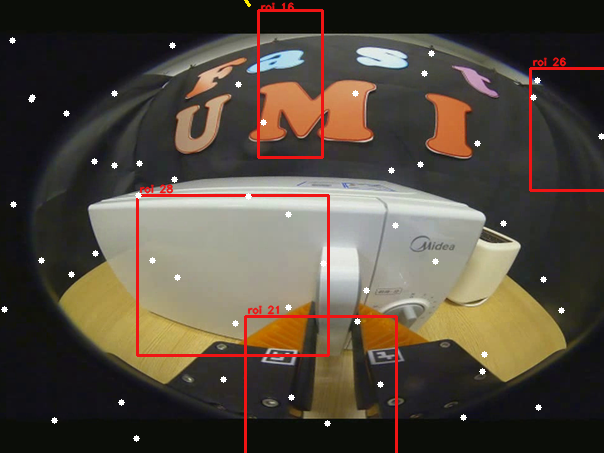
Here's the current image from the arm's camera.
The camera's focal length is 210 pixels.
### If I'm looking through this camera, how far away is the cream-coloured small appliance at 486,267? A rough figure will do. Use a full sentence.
The camera sees the cream-coloured small appliance at 486,267 at a depth of 9 in.

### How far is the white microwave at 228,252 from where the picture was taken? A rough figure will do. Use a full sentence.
From where the picture was taken, the white microwave at 228,252 is about 6 in away.

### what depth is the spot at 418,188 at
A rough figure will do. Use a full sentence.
Judging by eye, the spot at 418,188 is 22 in from the camera.

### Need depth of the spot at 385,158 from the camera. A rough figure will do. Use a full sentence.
The distance between the lens and the spot at 385,158 is 22 in.

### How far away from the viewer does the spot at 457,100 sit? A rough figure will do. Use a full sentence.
From the viewpoint of this photo, the spot at 457,100 is 16 in away.

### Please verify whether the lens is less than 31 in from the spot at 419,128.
yes

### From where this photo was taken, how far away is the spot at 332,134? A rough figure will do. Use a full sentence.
Judging by eye, the spot at 332,134 is 22 in from the camera.

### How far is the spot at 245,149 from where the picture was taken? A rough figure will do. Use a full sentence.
In this image, the depth of the spot at 245,149 is roughly 25 in.

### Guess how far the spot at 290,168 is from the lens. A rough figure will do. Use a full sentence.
From the lens, the spot at 290,168 is about 25 in away.

